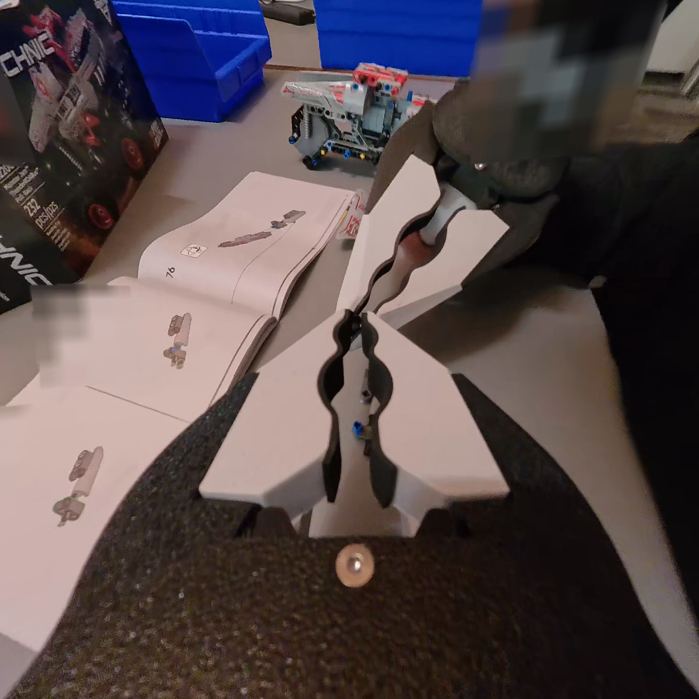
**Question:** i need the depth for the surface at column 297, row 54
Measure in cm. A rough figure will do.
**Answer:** ~62 cm

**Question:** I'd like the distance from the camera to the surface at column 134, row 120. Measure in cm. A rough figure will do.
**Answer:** ~34 cm

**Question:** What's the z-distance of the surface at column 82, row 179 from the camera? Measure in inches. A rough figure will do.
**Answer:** ~11 in

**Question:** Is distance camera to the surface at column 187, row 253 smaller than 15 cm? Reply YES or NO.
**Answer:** NO

